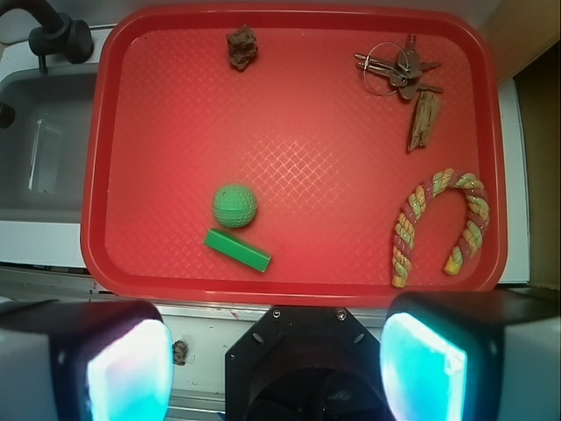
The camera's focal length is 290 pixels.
(1) What distance separates the keys at [399, 70] from the camera?
a) 0.565 m
b) 0.297 m
c) 1.078 m
d) 0.156 m
Solution: b
(2) What distance separates the tray at [291, 141] from the camera?
a) 0.064 m
b) 0.300 m
c) 0.139 m
d) 0.650 m
Solution: b
(3) What distance separates the bark at [424, 121] from the camera?
a) 0.181 m
b) 0.452 m
c) 0.286 m
Solution: c
(4) What distance separates the spot at pixel [192, 238] from the camera?
a) 0.294 m
b) 1.310 m
c) 0.796 m
d) 0.484 m
Solution: a
(5) What distance separates the spot at pixel [432, 226] from the camera?
a) 0.498 m
b) 0.284 m
Solution: b
(6) What distance separates the spot at pixel [380, 68] from the camera?
a) 0.301 m
b) 0.185 m
c) 0.114 m
d) 0.070 m
Solution: a
(7) Could you check if the spot at pixel [176, 177] is closer to the camera than 0.5 m?
a) No
b) Yes
Solution: b
